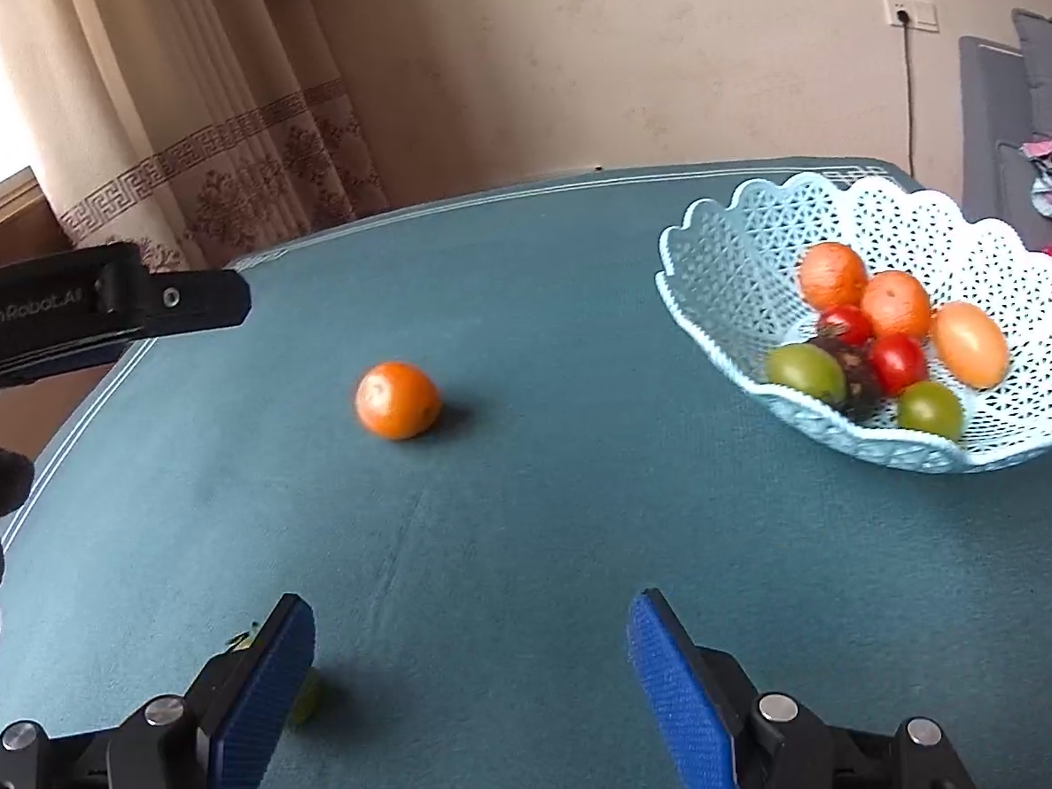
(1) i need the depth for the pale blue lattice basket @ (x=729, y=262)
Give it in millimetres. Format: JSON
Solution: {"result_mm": 242}
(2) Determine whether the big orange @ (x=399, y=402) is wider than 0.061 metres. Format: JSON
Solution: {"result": false}
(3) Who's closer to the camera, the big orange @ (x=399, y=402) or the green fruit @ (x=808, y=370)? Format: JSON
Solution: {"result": "green fruit"}
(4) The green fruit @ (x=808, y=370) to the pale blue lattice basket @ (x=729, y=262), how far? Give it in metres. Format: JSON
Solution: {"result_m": 0.11}
